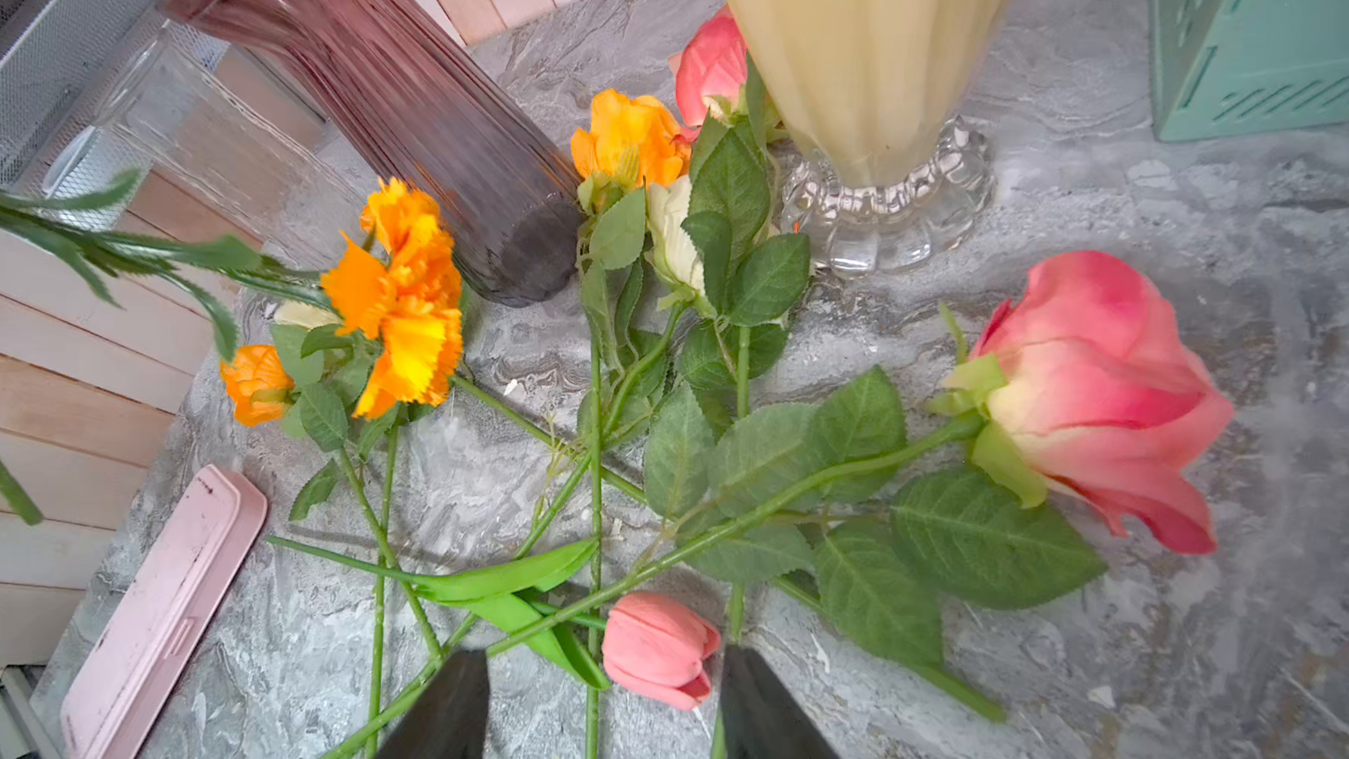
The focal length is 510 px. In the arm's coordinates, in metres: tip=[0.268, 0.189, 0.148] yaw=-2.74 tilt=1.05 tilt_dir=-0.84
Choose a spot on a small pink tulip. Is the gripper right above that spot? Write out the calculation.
Small pink tulip: pixel (658, 650)
Spot straight below the gripper: (781, 681)
Gap right in the picture ≈ -0.039 m
Gap up in the picture ≈ 0.010 m
Picture right, in the arm's axes = (cos(yaw), sin(yaw)) = (cos(-2.74), sin(-2.74)) = (-0.920, -0.391)
Picture up, in the arm's axes = (-sin(yaw), cos(yaw)) = (0.391, -0.920)
Move = gap right · picture right + gap up · picture up = -0.039 · (-0.920, -0.391) + 0.010 · (0.391, -0.920) = (0.040, 0.006) m
New position = tip + move = (0.268, 0.189) + (0.040, 0.006) = (0.308, 0.195) m
Length of the move = √(0.040² + 0.006²) = 0.040 m
Lined up (within 0.02 m)? 0.040 ≥ 0.02, so no
